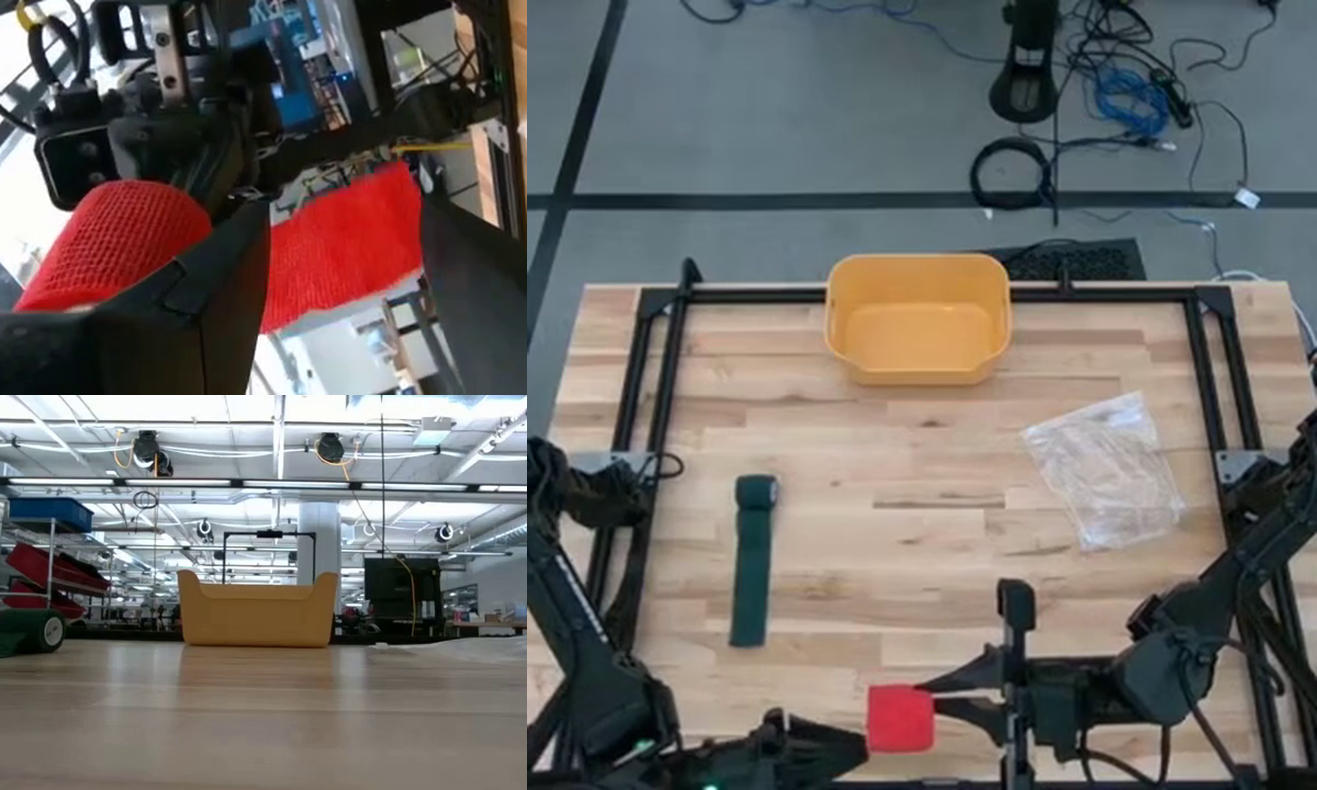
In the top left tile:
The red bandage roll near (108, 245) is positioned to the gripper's left.
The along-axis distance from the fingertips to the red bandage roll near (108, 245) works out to 18 millimeters.
